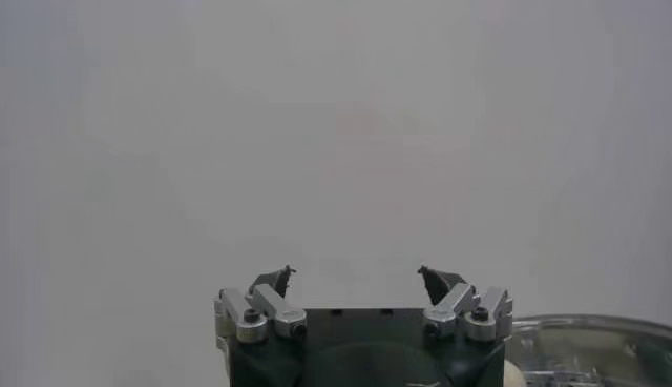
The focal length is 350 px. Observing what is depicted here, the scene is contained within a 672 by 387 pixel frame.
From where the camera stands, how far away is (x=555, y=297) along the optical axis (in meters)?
0.55

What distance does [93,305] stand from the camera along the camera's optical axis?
46.9 centimetres

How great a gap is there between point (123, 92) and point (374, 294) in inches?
17.37

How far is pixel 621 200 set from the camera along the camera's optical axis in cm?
53.9

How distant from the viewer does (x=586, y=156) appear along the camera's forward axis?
1.724 ft

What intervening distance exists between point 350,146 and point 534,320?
346 mm

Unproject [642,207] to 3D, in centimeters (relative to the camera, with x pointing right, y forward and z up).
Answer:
(48.5, 54.4, -2.0)

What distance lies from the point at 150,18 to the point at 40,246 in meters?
0.33

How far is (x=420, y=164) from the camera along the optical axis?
498 millimetres

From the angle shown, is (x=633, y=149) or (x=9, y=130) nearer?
(x=9, y=130)

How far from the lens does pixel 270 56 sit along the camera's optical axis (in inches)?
18.26

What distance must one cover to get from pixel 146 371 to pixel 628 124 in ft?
2.64

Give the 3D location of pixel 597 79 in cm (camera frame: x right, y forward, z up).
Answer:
(39.1, 51.4, 17.3)

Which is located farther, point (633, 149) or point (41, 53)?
point (633, 149)

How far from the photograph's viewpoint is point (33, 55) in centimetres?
43.0

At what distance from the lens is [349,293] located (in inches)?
19.86

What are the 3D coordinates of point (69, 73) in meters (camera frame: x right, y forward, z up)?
(-0.344, 0.438, 0.156)

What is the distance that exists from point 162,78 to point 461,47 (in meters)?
0.41

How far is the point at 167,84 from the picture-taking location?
45.3 cm

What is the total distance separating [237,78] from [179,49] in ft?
0.27
